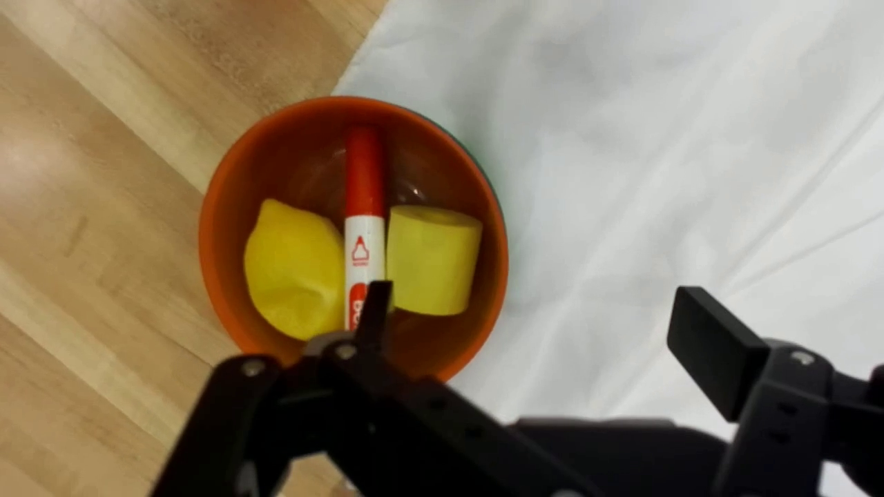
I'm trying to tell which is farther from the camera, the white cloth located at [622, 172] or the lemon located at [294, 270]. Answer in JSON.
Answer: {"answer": "white cloth"}
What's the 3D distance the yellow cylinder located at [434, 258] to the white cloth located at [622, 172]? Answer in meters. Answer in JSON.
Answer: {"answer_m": 0.105}
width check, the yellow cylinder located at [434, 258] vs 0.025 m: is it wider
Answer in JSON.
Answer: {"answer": true}
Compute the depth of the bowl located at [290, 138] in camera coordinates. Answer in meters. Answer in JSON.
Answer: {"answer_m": 0.203}
